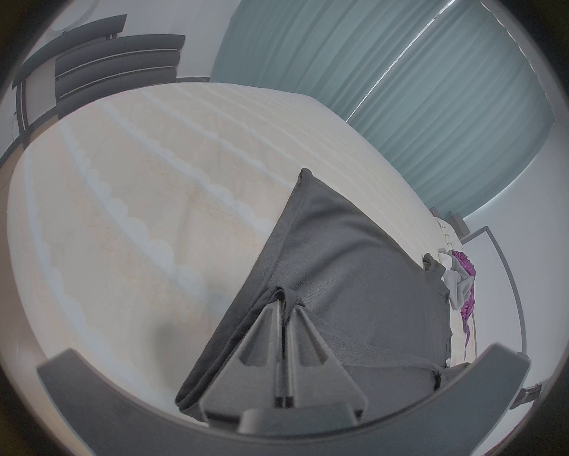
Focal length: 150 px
Estimate the camera's range to the spot at column 226, row 272. No need to be exact.
=> about 4 inches
what depth is the spot at column 282, row 138 at
No need to be exact.
=> about 11 inches
the spot at column 349, row 337 further than 9.4 inches from cam
=> no
I'm trying to figure out if the spot at column 288, row 264 or the spot at column 257, row 172 is closer to the camera. Which?
=> the spot at column 288, row 264
distance from camera to the spot at column 173, row 157? No need to be exact.
=> about 5 inches
Distance of the spot at column 288, row 264 relative to the spot at column 226, row 272? No need to be exact.
=> about 2 inches
In this picture, how far from the camera is the spot at column 291, row 242? No need to be exact.
=> about 6 inches
